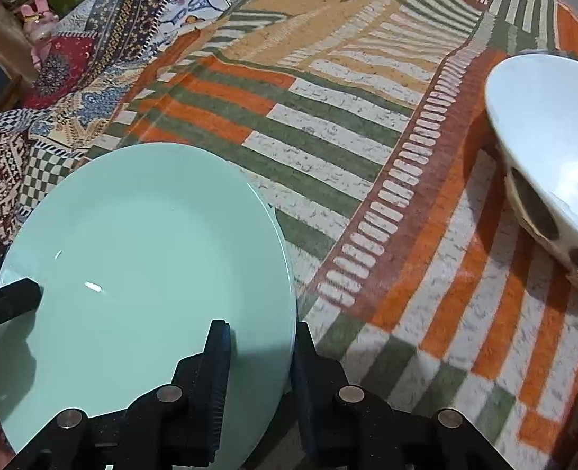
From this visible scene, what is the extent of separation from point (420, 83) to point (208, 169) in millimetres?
138

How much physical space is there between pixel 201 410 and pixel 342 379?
0.040 metres

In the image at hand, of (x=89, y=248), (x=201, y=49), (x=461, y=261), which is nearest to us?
(x=461, y=261)

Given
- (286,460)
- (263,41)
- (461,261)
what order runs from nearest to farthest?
1. (286,460)
2. (461,261)
3. (263,41)

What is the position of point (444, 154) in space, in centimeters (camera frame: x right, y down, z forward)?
(8.1, -4.2, 15.2)

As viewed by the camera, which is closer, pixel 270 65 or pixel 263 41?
pixel 270 65

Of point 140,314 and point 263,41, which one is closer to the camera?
point 140,314

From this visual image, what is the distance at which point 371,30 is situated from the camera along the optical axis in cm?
23.4

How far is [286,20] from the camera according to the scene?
0.241 m

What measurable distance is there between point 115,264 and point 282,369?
0.323 feet

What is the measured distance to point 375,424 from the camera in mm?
64

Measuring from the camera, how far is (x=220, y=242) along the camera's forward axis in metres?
0.133

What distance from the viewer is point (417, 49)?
203mm

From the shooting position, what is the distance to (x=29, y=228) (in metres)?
0.152

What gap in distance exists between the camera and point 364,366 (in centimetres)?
11.5

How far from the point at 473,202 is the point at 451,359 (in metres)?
0.074

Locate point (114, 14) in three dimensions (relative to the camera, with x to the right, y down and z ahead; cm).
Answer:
(-35.9, -48.9, 51.4)

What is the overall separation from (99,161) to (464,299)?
19.2 cm

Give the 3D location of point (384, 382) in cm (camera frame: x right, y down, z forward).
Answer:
(3.7, 5.4, 11.1)

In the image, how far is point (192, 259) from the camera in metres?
0.135

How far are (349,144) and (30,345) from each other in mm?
205

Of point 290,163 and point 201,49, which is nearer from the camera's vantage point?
point 290,163

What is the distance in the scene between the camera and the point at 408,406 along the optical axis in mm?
102
